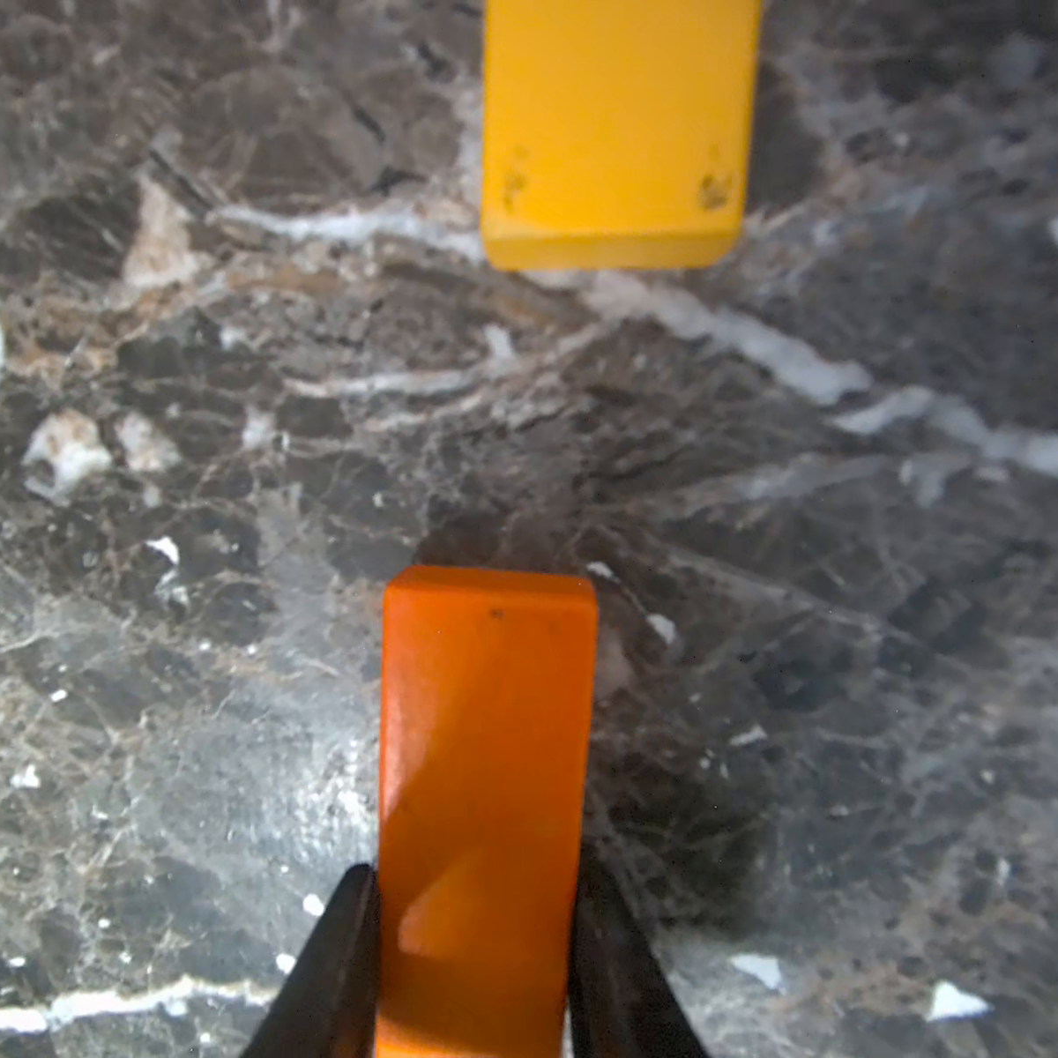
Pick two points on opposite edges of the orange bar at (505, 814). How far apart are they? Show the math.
Real span: about 2.8 cm
Edge pixels: (380, 811), (580, 816)
Apparent span = sqrt((580 - 380)^2 + (816 - 811)^2) = 200 px
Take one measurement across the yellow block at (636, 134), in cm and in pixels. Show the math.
Real span: about 2.9 cm
Edge pixels: (484, 134), (749, 134)
Apparent span = 749 - 484 = 265 px
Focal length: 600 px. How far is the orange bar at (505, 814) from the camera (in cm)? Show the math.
Depth = focal length * real span / apparent span = 600 * 2.8 / 200 = 8.4 cm
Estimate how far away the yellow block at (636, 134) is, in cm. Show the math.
Depth = focal length * real span / apparent span = 600 * 2.9 / 265 = 6.6 cm
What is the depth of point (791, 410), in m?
0.081
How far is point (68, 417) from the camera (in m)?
0.098
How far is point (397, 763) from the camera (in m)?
0.082
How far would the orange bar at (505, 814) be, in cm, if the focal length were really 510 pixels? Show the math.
Depth = focal length * real span / apparent span = 510 * 2.8 / 200 = 7.1 cm
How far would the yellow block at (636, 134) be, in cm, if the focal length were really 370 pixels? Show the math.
Depth = focal length * real span / apparent span = 370 * 2.9 / 265 = 4.0 cm
